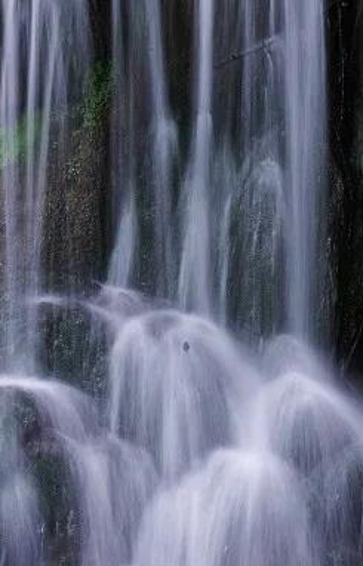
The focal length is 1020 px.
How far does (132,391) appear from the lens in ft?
20.9

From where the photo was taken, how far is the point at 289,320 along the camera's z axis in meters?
7.18

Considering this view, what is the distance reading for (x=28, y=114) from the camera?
741cm

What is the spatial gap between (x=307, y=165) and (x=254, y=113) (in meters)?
0.56

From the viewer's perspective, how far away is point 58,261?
24.4ft

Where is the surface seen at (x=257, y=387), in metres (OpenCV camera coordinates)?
(0.50, 0.69, 6.72)

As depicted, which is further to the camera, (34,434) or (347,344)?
(347,344)

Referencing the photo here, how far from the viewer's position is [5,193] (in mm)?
7531

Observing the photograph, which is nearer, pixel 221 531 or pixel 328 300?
pixel 221 531

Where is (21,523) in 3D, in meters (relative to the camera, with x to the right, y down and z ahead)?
(-0.84, 1.26, 5.42)

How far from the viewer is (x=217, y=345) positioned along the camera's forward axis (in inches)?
271

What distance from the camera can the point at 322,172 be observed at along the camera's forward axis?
7.43 meters

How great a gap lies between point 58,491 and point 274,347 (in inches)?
82.1

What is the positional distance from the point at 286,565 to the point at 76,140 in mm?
3585

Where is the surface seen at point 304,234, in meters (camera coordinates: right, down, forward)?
(0.89, -0.35, 7.31)

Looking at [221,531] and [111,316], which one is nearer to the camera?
[221,531]

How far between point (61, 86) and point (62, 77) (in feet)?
0.21

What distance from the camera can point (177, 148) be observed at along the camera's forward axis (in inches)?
297

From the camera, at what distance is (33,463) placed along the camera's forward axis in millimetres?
5614

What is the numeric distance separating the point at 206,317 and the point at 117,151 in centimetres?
146

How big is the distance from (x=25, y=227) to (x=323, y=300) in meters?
2.22
